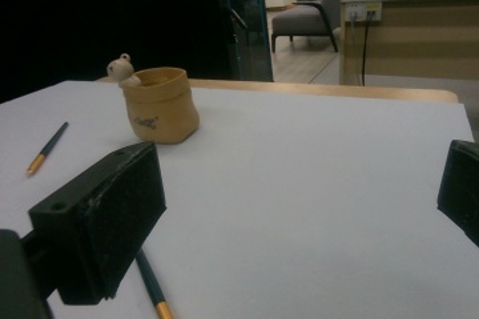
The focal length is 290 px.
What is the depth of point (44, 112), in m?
0.504
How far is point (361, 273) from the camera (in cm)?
18.7
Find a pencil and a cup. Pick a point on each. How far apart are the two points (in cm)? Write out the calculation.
Pencil: at (36, 162), depth ≈ 34.4 cm
Cup: at (164, 120), depth ≈ 34.3 cm
Difference across the image ≈ 16.2 cm
Depth difference = 34.4 − 34.3 = 0.1 cm
Total distance = √(difference across the image² + depth difference²) = √(16.2² + 0.1²) = 16.2 cm
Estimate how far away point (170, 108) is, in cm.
33.9
